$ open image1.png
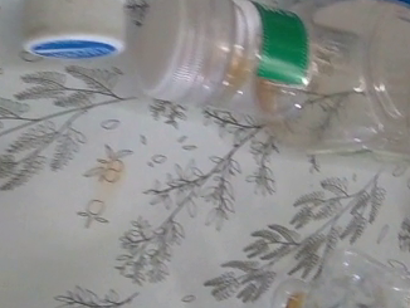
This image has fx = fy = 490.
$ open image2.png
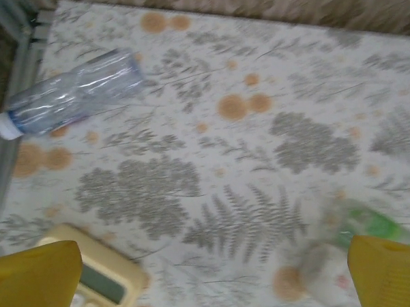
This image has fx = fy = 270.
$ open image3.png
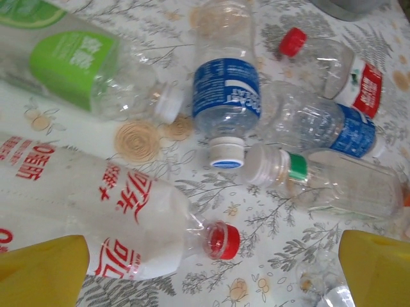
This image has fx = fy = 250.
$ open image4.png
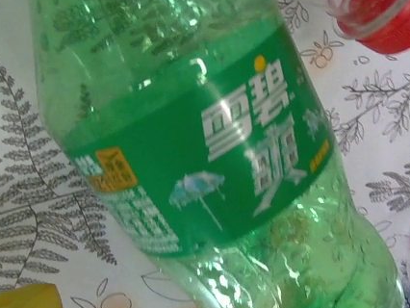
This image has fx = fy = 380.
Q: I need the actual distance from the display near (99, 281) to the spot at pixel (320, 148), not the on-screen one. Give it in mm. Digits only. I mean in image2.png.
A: 323
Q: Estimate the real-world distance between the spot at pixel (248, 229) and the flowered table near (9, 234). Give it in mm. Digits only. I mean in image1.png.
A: 97
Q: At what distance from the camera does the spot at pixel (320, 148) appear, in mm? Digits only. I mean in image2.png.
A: 369
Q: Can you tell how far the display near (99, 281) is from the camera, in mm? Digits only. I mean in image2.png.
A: 288
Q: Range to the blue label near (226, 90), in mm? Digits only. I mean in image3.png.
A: 204
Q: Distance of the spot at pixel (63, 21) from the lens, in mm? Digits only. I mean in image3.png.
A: 173
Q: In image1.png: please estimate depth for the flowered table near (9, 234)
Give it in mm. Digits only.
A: 160
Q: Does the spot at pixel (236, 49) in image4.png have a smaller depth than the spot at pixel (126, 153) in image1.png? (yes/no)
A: Yes
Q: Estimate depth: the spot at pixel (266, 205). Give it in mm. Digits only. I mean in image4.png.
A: 75
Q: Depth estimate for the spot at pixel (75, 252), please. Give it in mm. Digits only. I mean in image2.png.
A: 93
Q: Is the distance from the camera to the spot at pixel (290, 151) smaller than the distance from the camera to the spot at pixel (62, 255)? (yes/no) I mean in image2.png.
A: No
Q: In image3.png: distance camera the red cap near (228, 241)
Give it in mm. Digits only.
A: 201
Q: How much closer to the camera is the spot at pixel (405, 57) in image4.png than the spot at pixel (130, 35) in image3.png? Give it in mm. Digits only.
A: 101
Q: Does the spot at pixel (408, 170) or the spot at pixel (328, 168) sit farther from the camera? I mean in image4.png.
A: spot at pixel (408, 170)
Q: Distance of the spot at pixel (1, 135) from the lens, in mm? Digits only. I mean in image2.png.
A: 310
